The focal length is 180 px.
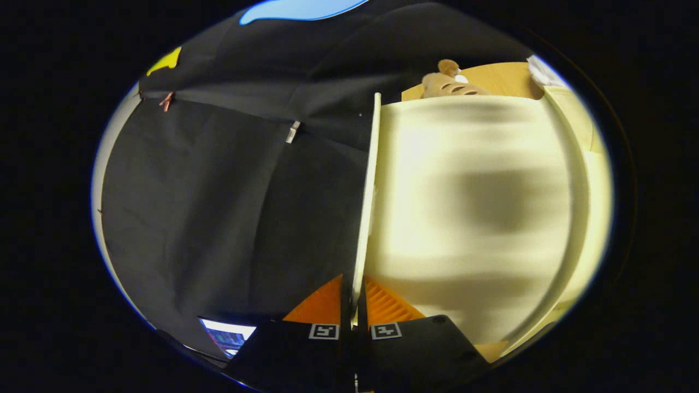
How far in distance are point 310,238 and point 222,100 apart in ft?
2.502

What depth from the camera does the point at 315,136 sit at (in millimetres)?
688

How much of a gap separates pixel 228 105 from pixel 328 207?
0.667 m

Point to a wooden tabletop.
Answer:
[499,79]

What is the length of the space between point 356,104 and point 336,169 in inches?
12.46

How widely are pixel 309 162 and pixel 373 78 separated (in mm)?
434

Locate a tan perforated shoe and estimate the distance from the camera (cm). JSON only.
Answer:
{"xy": [450, 87], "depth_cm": 26.0}

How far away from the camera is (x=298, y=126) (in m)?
0.639

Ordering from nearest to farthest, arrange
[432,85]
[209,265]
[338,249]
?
[432,85]
[209,265]
[338,249]

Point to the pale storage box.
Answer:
[480,207]

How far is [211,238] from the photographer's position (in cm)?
47.0

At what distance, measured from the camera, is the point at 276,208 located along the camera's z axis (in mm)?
608

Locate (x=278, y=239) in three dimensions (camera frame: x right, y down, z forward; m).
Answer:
(-0.278, 0.150, 0.604)

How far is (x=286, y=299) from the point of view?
1.943 feet

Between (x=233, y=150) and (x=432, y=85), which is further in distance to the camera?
(x=233, y=150)

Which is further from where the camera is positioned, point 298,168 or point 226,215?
point 298,168

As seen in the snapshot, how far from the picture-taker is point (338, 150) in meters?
0.740

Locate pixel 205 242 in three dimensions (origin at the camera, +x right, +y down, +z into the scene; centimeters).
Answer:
(-52.4, 15.8, 45.5)

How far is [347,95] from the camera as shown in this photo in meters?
0.534

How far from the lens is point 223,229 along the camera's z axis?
498 millimetres
